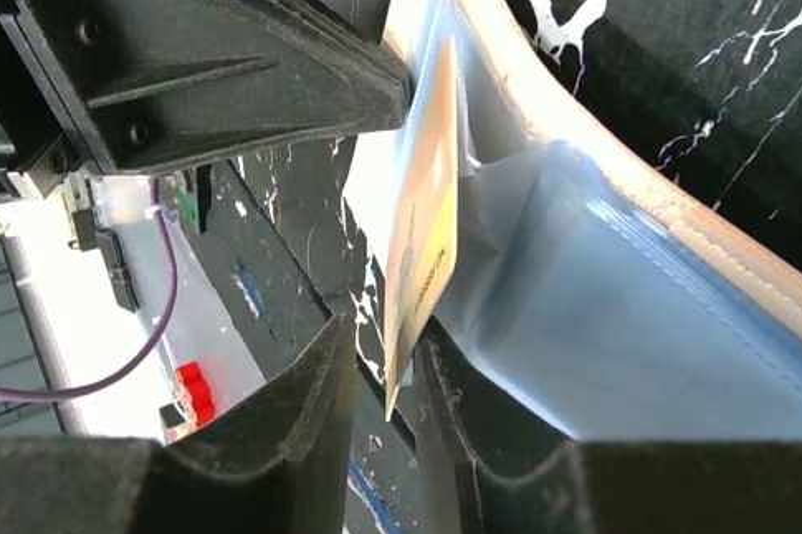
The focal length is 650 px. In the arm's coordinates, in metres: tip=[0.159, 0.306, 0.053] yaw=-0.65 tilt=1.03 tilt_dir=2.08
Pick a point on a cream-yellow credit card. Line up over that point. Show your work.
Cream-yellow credit card: pixel (434, 152)
Going straight down, the gripper lands at: (473, 294)
Error right in the picture ≈ -0.002 m
Error up in the picture ≈ 0.039 m
Picture right, in the arm's axes = (cos(yaw), sin(yaw)) = (cos(-0.65), sin(-0.65)) = (0.796, -0.605)
Picture up, in the arm's axes = (-sin(yaw), cos(yaw)) = (0.605, 0.796)
Move = error right × picture right + error up × picture up = -0.002 × (0.796, -0.605) + 0.039 × (0.605, 0.796) = (0.022, 0.032) m
Target = tip + move = (0.159, 0.306) + (0.022, 0.032) = (0.181, 0.338) m
Length of the move = √(0.022² + 0.032²) = 0.039 m
Already lined up (within 0.02 m)? 0.039 ≥ 0.02, so no
